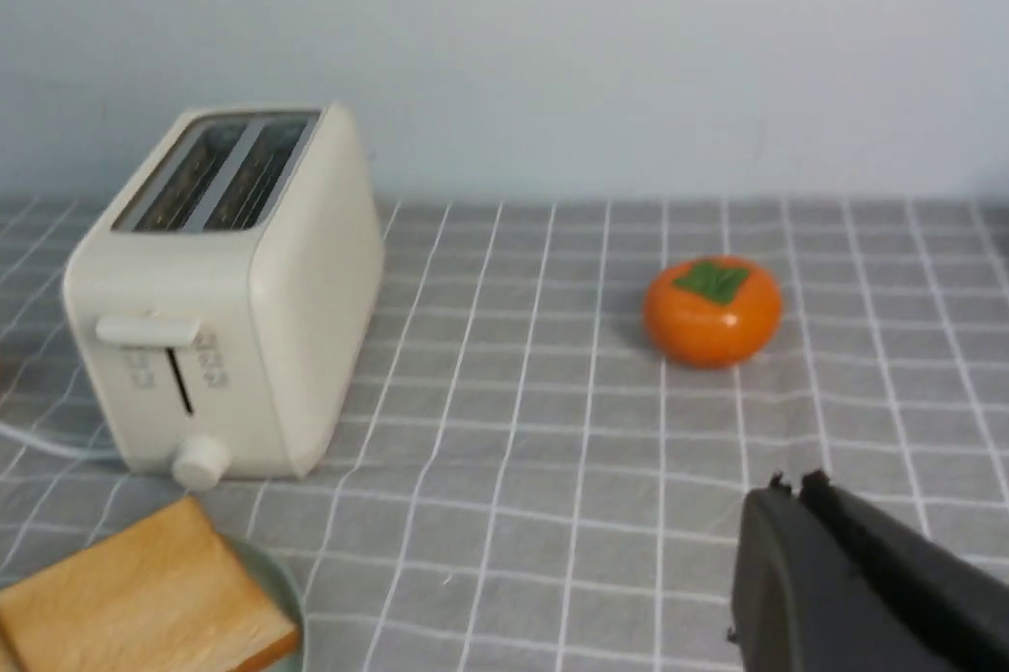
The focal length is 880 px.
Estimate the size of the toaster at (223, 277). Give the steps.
Actual size ≈ 24.7 cm
Edge pixels: (203, 110), (248, 478)
Apparent size = √((248 - 203)² + (478 - 110)²) = 371 px
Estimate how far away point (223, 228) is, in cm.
49.7
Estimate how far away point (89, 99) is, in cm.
82.4
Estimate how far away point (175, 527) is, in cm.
47.3
